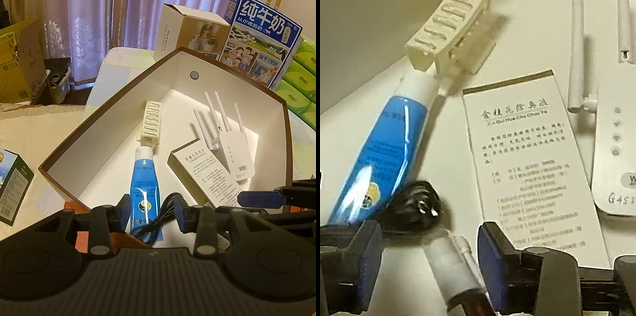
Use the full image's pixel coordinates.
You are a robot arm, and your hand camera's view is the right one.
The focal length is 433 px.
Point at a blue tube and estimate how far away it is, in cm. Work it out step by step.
Location: (373, 156)
Endpoints: (357, 221), (427, 70)
Span in pixels = sqrt((427 - 357)**2 + (221 - 70)**2) = 166 px
Actual span ~ 11.1 cm
Distance from the camera = focal length * actual span / span in pixels = 433 * 11.1 / 166 = 29.0 cm
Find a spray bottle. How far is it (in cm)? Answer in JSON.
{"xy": [460, 284], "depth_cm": 22.6}
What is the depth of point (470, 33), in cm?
30.5
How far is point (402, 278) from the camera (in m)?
0.249
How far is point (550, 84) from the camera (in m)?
0.253
